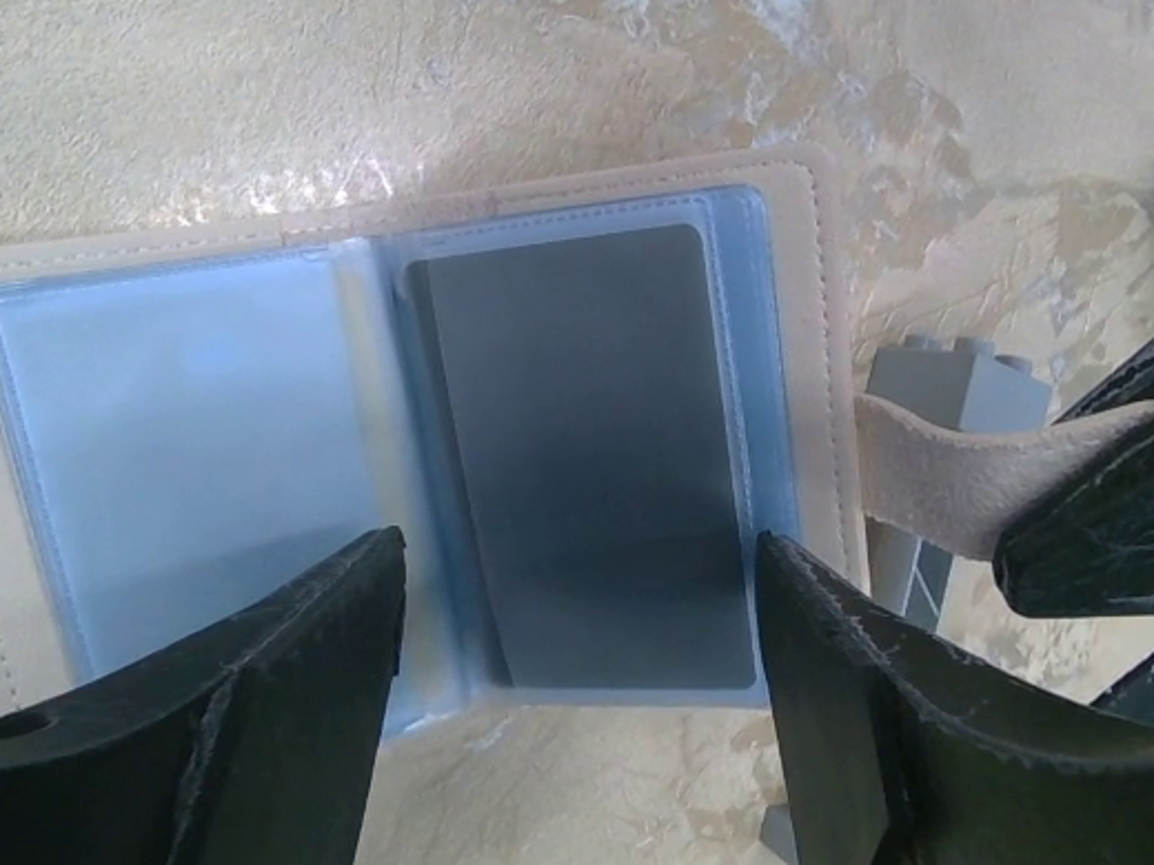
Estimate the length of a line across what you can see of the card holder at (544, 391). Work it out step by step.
Actual size: about 12.4 cm
Opposite edges: (34, 537), (789, 438)
Apparent size = sqrt((789 - 34)^2 + (537 - 438)^2) = 761 px
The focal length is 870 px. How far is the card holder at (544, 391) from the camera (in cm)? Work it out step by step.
Distance = focal length * actual size / apparent size = 870 * 12.4 / 761 = 14.2 cm
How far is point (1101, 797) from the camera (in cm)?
4.5
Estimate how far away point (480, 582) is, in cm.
16.7
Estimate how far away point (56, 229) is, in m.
0.136
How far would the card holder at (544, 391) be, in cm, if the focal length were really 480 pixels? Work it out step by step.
Distance = focal length * actual size / apparent size = 480 * 12.4 / 761 = 7.8 cm
